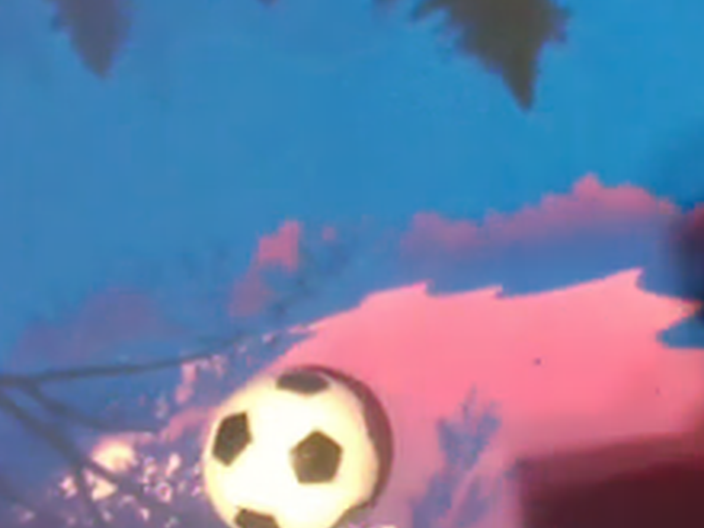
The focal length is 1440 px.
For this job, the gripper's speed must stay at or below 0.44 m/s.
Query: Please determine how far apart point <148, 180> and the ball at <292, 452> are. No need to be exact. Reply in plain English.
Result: About 2 inches, straight-line.
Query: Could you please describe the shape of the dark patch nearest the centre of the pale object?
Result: It is roughly a pentagon.
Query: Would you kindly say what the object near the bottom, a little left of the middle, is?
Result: A soccer ball
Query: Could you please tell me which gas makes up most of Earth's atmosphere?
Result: Nitrogen makes up most of Earth's atmosphere.
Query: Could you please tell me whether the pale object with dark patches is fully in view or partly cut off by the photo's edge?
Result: Partly cut off
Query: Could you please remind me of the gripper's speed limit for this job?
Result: The gripper's speed limit is 0.44 m/s.
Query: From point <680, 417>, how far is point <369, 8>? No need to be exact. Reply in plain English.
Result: About 4 inches.
